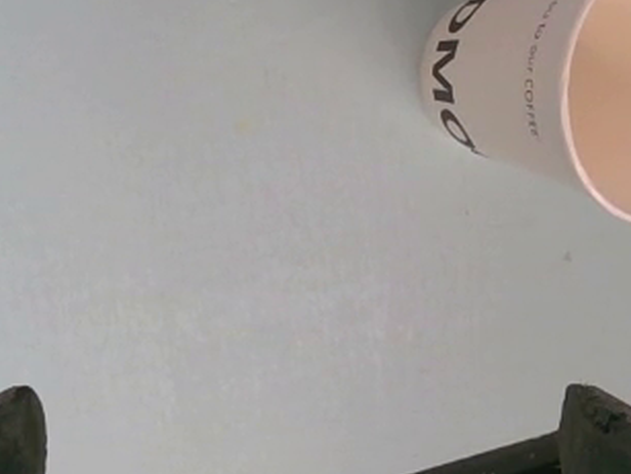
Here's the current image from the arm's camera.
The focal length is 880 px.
depth of the spot at 474,333 relative to the spot at 244,58, how much more
Answer in inches. Tell me briefly. 2.6 inches behind.
depth from camera for the lidless cup at 605,81
Answer in inches. Tell me briefly. Around 13.8 inches.
Find the distance between the spot at 171,11 and the lidless cup at 605,81. Answer in inches. Tell me briefly. That's roughly 6.7 inches.
what is distance of the spot at 343,122 to the camera
Answer in inches. Tell me briefly. It's 13.9 inches away.
